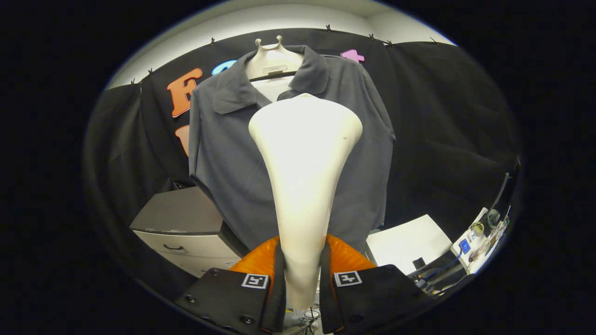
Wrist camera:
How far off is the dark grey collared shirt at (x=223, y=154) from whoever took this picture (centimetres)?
roughly 27.4 cm

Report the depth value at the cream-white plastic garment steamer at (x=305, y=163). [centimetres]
roughly 10.6 cm

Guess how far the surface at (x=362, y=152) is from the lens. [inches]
roughly 12.3 in

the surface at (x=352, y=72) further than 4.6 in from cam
yes

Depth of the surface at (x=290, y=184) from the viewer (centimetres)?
roughly 10.6 cm

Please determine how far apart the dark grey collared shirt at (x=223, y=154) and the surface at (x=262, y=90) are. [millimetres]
roughly 164 mm

